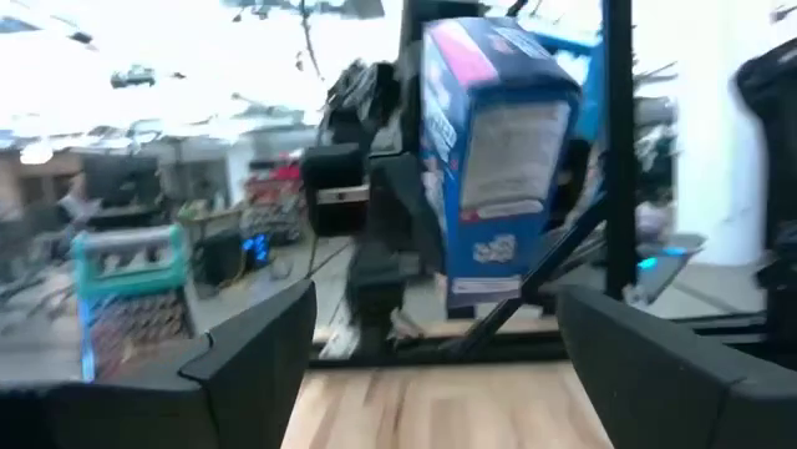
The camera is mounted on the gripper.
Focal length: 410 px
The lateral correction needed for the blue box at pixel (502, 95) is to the right.
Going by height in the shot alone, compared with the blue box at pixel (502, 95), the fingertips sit lower.
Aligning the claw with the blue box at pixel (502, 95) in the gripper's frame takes 2.3cm right and 5.1cm up.
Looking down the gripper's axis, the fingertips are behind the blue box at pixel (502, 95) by 4.5cm.
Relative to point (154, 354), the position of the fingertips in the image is higher.
